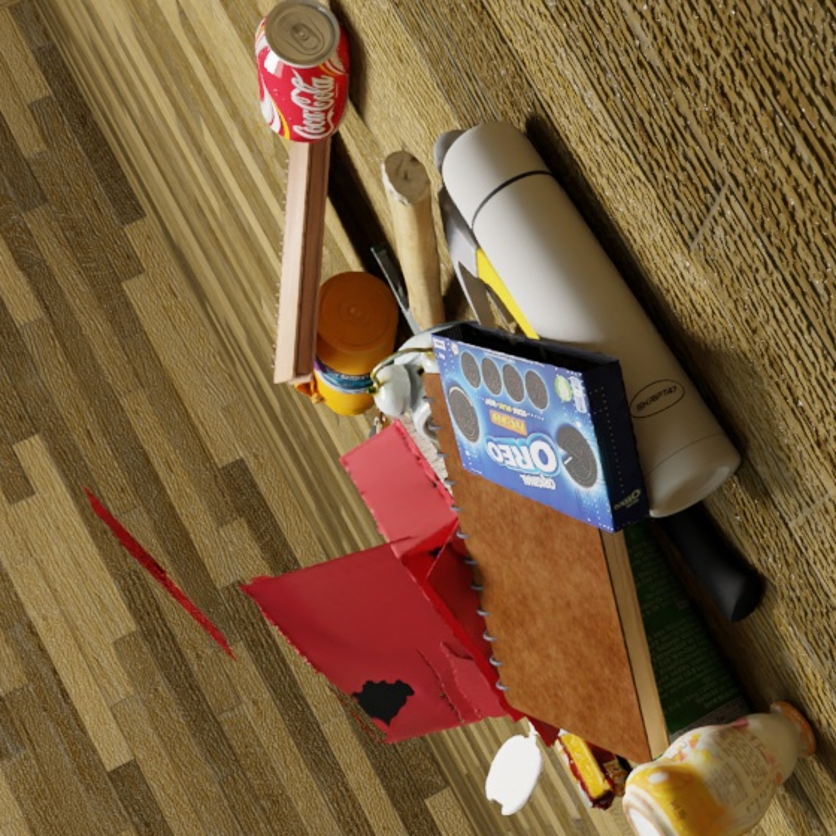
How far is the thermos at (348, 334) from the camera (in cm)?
129.7
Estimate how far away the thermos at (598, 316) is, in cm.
69.4
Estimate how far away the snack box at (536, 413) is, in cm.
69.1
